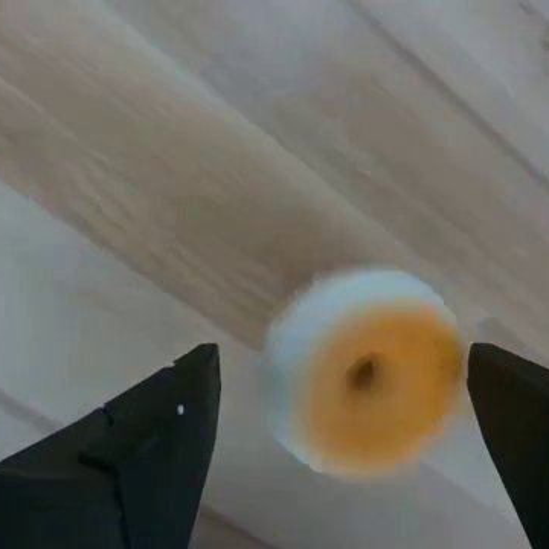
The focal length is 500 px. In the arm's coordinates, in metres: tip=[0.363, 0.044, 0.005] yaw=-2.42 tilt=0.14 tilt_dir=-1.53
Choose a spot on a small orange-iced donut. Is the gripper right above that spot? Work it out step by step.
Small orange-iced donut: at (366, 371)
Going straight down, the gripper lands at: (344, 358)
Error right in the image ≈ 0.006 m
Error up in the image ≈ -0.004 m
Image right, in the arm's axes = (cos(yaw), sin(yaw)) = (cos(-2.42), sin(-2.42)) = (-0.751, -0.661)
Image up, in the arm's axes = (-sin(yaw), cos(yaw)) = (0.661, -0.751)
Move = error right × image right + error up × image up = 0.006 × (-0.751, -0.661) + (-0.004) × (0.661, -0.751) = (-0.007, -0.001) m
Goal = tip + move = (0.363, 0.044) + (-0.007, -0.001) = (0.356, 0.043) m
Length of the move = √((-0.007)² + (-0.001)²) = 0.007 m
Lined up (within 0.02 m)? 0.007 < 0.02, so yes
